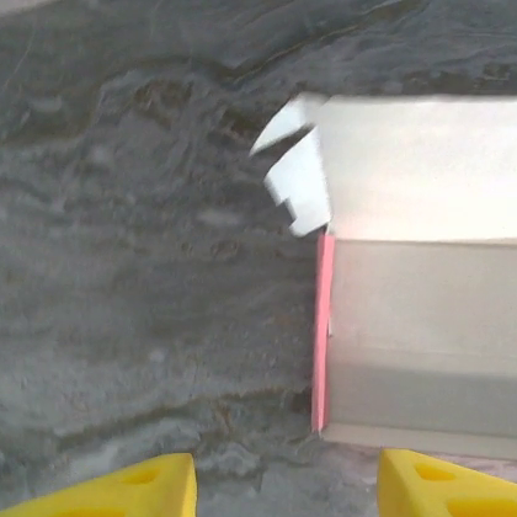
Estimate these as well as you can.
* **Euclidean distance to the paper box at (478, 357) from fingertips:** 274 mm
